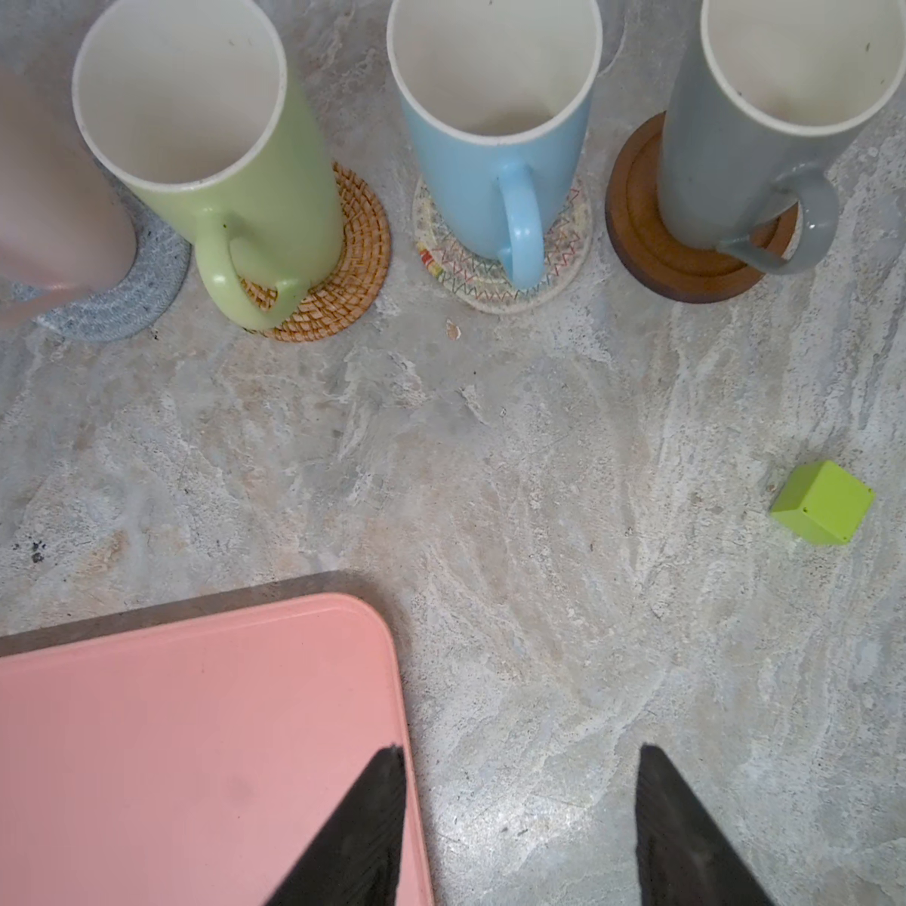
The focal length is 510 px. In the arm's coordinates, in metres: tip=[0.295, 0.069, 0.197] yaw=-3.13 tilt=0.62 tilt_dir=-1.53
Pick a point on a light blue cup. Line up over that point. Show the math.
Light blue cup: pixel (497, 64)
Spot straight below the gripper: (520, 635)
Offset right in the picture ≈ -0.012 m
Offset up in the picture ≈ 0.249 m
Picture right, in the arm's axes = (cos(yaw), sin(yaw)) = (cos(-3.13), sin(-3.13)) = (-1.000, -0.012)
Picture up, in the arm's axes = (-sin(yaw), cos(yaw)) = (0.012, -1.000)
Move = offset right · picture right + offset up · picture up = -0.012 · (-1.000, -0.012) + 0.249 · (0.012, -1.000) = (0.015, -0.249) m
Target = tip + move = (0.295, 0.069) + (0.015, -0.249) = (0.310, -0.180) m
Distance to move = √(0.015² + (-0.249)²) = 0.249 m
Lined up before moving (within 0.02 m)? 0.249 ≥ 0.02, so no
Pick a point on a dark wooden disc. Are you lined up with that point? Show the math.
Dark wooden disc: pixel (693, 275)
Spot straight below the gripper: (520, 635)
Offset right in the picture ≈ 0.097 m
Offset up in the picture ≈ 0.190 m
Picture right, in the arm's axes = (cos(yaw), sin(yaw)) = (cos(-3.13), sin(-3.13)) = (-1.000, -0.012)
Picture up, in the arm's axes = (-sin(yaw), cos(yaw)) = (0.012, -1.000)
Move = offset right · picture right + offset up · picture up = 0.097 · (-1.000, -0.012) + 0.190 · (0.012, -1.000) = (-0.095, -0.191) m
Target = tip + move = (0.295, 0.069) + (-0.095, -0.191) = (0.200, -0.122) m
Distance to move = √((-0.095)² + (-0.191)²) = 0.213 m
Lined up (within 0.02 m)? 0.213 ≥ 0.02, so no
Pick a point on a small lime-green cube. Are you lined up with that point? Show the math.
Small lime-green cube: pixel (824, 501)
Spot straight below the gripper: (520, 635)
Offset right in the picture ≈ 0.155 m
Offset up in the picture ≈ 0.067 m
Picture right, in the arm's axes = (cos(yaw), sin(yaw)) = (cos(-3.13), sin(-3.13)) = (-1.000, -0.012)
Picture up, in the arm's axes = (-sin(yaw), cos(yaw)) = (0.012, -1.000)
Move = offset right · picture right + offset up · picture up = 0.155 · (-1.000, -0.012) + 0.067 · (0.012, -1.000) = (-0.154, -0.069) m
Target = tip + move = (0.295, 0.069) + (-0.154, -0.069) = (0.141, 0.000) m
Distance to move = √((-0.154)² + (-0.069)²) = 0.169 m
Lined up (within 0.02 m)? 0.169 ≥ 0.02, so no
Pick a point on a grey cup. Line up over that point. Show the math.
Grey cup: pixel (793, 70)
Spot straight below the gripper: (520, 635)
Offset right in the picture ≈ 0.126 m
Offset up in the picture ≈ 0.250 m
Picture right, in the arm's axes = (cos(yaw), sin(yaw)) = (cos(-3.13), sin(-3.13)) = (-1.000, -0.012)
Picture up, in the arm's axes = (-sin(yaw), cos(yaw)) = (0.012, -1.000)
Move = offset right · picture right + offset up · picture up = 0.126 · (-1.000, -0.012) + 0.250 · (0.012, -1.000) = (-0.123, -0.252) m
Target = tip + move = (0.295, 0.069) + (-0.123, -0.252) = (0.172, -0.183) m
Distance to move = √((-0.123)² + (-0.252)²) = 0.280 m
Lined up before moving (within 0.02 m)? 0.280 ≥ 0.02, so no
